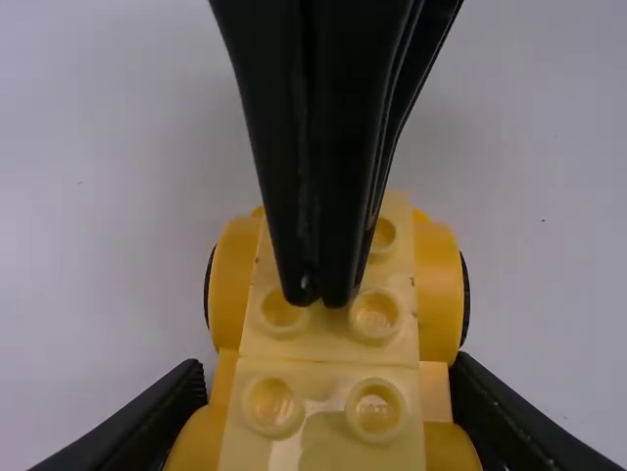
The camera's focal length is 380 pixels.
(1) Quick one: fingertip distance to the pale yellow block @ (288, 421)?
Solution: 3.7 cm.
